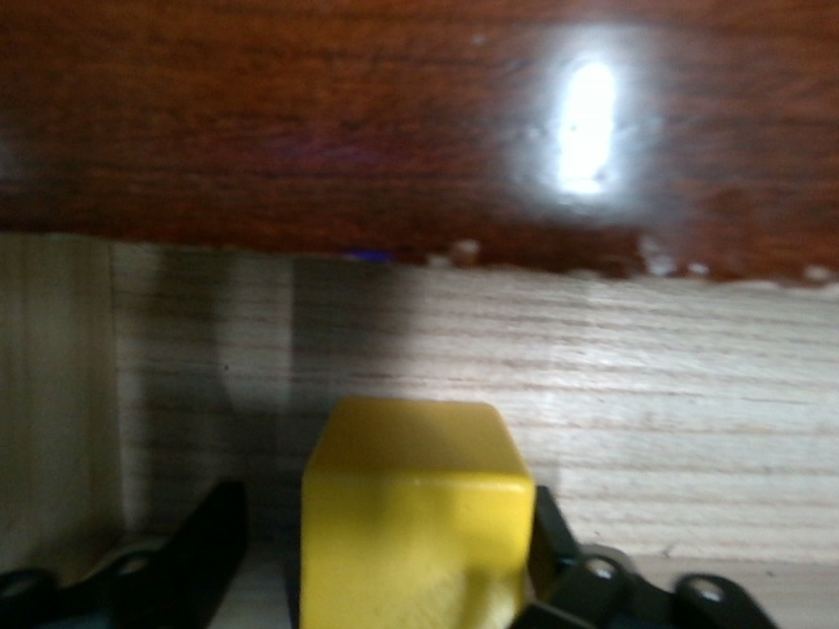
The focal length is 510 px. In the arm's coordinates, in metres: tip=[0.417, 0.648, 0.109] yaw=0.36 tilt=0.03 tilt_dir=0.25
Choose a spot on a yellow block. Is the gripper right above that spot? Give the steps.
Yellow block: at (413, 511)
Spot straight below the gripper: (389, 501)
Gap right in the image ≈ 0.007 m
Gap up in the image ≈ 0.025 m
Image right, in the arm's axes = (cos(yaw), sin(yaw)) = (cos(0.36), sin(0.36)) = (0.936, 0.352)
Image up, in the arm's axes = (-sin(yaw), cos(yaw)) = (-0.352, 0.936)
Move = gap right × image right + gap up × image up = 0.007 × (0.936, 0.352) + 0.025 × (-0.352, 0.936) = (-0.002, 0.026) m
Target = tip + move = (0.417, 0.648) + (-0.002, 0.026) = (0.415, 0.674) m
Distance to move = √((-0.002)² + 0.026²) = 0.026 m
Lined up (within 0.02 m)? 0.026 ≥ 0.02, so no
